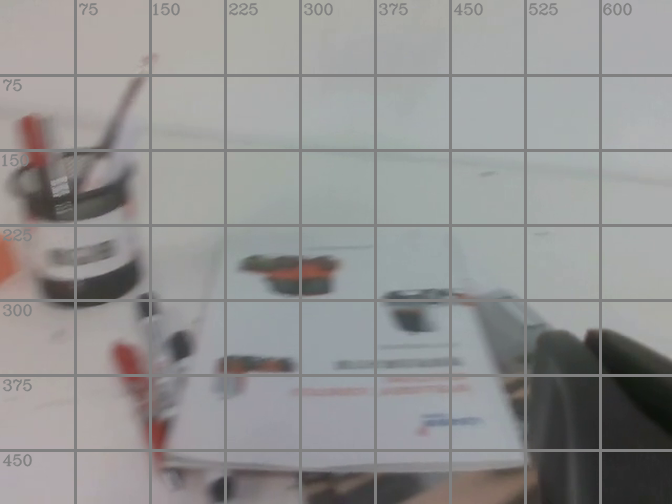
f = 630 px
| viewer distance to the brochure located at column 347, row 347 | 0.487m. |
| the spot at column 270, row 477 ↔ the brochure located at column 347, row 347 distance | 0.130m. |
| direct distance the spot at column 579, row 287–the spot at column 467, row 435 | 0.222m. |
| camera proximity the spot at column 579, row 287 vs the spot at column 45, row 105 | The spot at column 579, row 287. |
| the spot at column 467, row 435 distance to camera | 0.413m. |
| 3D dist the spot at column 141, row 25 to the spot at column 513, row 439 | 0.665m. |
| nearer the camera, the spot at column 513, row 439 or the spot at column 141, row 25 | The spot at column 513, row 439. |
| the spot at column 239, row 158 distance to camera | 0.803m. |
